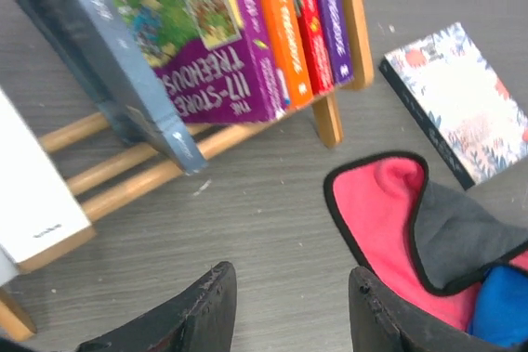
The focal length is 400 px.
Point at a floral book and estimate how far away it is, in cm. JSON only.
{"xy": [441, 76], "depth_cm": 50.5}
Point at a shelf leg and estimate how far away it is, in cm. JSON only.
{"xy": [323, 113], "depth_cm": 42.7}
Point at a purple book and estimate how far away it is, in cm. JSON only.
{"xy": [334, 32], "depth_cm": 32.0}
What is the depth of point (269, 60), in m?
0.30
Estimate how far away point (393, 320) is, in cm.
8.9
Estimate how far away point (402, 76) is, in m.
0.49
